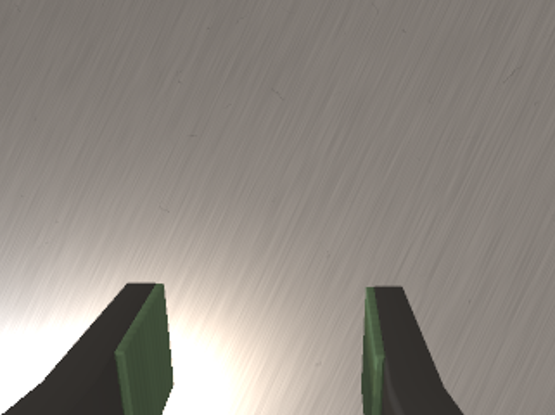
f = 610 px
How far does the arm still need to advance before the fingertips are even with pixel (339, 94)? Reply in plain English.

For the fingertips to be even with pixel (339, 94), the arm must advance 10.9 centimeters.

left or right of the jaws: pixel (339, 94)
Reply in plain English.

Aligning the TCP with pixel (339, 94) requires a shift to the right.

